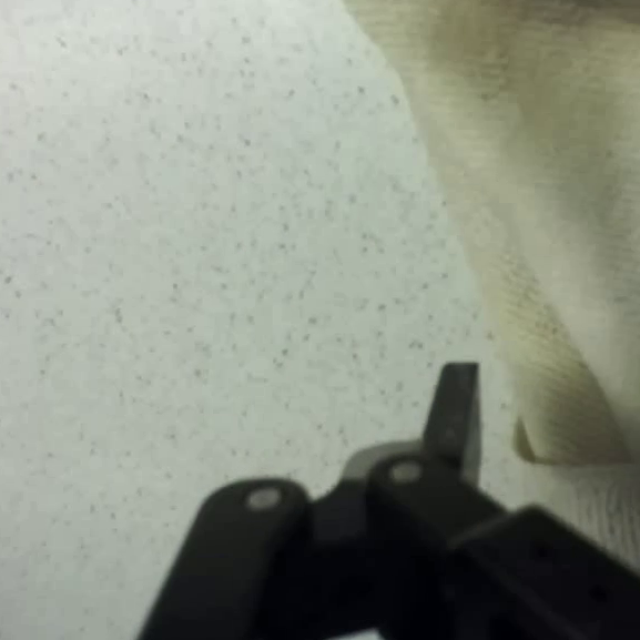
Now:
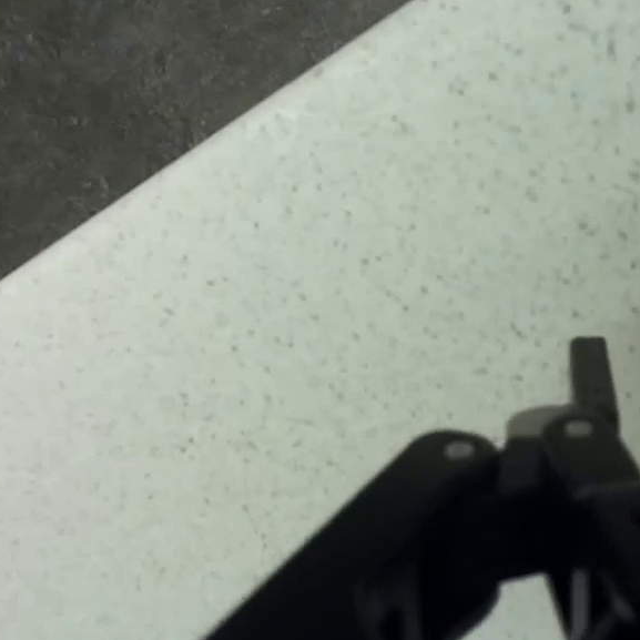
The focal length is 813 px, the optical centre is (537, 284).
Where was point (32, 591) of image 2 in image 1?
out of view
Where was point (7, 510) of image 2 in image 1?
out of view
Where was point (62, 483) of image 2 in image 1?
out of view
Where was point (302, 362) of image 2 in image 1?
out of view
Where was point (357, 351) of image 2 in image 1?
out of view
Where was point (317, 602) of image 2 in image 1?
on the gripper
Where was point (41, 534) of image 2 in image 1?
out of view
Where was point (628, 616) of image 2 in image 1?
on the gripper
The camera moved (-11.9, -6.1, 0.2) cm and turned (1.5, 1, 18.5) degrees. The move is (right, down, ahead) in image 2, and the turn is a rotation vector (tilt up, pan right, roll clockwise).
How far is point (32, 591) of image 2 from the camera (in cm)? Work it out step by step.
Match in image 1: out of view, so can't triangulate
Depth ≈ 30.6 cm
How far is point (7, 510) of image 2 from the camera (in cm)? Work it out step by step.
Match in image 1: out of view, so can't triangulate
Depth ≈ 29.4 cm
